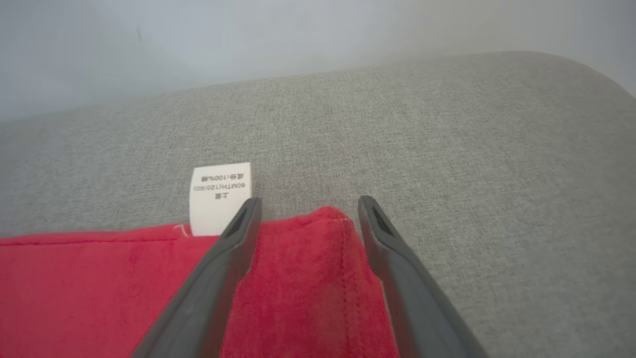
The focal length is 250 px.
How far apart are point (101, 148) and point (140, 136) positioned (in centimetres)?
2.6

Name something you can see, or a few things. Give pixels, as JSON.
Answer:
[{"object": "care label", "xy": [220, 196]}]

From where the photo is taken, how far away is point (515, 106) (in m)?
0.15

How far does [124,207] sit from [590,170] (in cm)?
24.1

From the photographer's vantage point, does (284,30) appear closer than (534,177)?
No

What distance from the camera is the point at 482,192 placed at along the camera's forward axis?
115 millimetres

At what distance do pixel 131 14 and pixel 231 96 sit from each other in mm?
218

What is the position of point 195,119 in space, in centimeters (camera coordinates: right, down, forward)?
(-8.6, -5.4, 16.9)

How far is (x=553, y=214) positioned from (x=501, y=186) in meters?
0.02

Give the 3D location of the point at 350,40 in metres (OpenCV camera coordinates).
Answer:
(0.040, -0.202, 0.314)

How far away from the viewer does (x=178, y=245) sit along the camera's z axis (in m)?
0.12

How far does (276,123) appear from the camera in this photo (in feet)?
0.52

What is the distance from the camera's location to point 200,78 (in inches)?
13.24

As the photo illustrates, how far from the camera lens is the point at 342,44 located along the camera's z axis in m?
0.32

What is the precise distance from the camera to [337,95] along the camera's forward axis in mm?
172

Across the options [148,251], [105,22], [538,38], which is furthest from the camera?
[538,38]

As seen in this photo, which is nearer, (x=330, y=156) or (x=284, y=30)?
(x=330, y=156)

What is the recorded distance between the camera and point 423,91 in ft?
0.54
